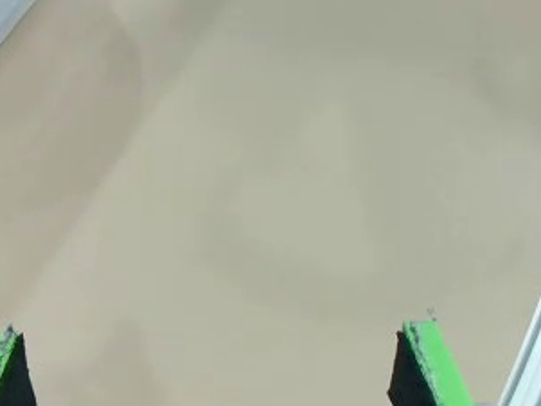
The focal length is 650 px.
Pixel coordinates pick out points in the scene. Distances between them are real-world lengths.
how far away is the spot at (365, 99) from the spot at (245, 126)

about 80 millimeters

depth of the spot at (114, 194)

about 361 millimeters

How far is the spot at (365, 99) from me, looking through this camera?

about 406 millimeters

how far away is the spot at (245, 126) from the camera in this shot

about 388 millimeters

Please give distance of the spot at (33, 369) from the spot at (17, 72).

about 183 millimeters

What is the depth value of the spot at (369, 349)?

about 352 millimeters

